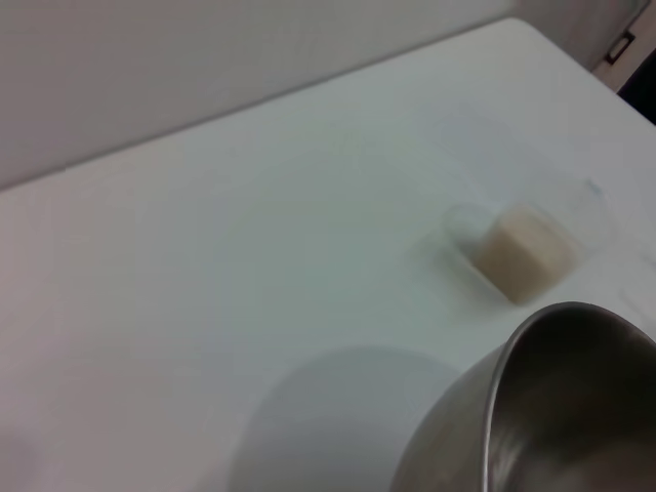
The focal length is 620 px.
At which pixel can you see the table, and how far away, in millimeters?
(204,267), 377 millimeters

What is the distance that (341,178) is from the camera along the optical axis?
1.512 ft

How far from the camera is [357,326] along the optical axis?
38.4 centimetres

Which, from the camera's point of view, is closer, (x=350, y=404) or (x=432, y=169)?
(x=350, y=404)

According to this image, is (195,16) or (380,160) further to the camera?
(380,160)

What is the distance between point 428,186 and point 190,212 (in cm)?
19.0

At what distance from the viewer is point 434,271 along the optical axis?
17.01 inches

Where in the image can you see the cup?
(518, 250)

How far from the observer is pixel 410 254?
0.434 metres

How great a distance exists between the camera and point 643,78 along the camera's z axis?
3.418ft

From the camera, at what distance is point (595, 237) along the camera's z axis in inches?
19.44

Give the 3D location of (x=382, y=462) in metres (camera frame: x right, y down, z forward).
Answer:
(0.033, 0.115, 0.335)

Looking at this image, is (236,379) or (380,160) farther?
(380,160)

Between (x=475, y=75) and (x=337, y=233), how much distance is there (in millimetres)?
272

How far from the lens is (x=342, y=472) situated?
325mm

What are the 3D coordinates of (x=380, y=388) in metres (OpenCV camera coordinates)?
(0.035, 0.081, 0.362)

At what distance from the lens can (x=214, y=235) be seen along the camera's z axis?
0.394 m

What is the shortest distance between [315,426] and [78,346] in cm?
13.0

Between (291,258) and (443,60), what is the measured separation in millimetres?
306
